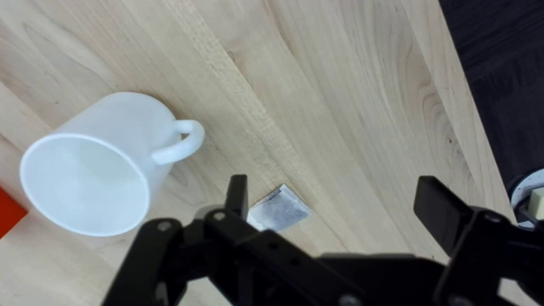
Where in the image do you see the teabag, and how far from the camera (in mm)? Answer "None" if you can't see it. <282, 210>, 303mm
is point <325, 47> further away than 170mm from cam yep
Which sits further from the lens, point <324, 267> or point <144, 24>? Point <144, 24>, I'd say.
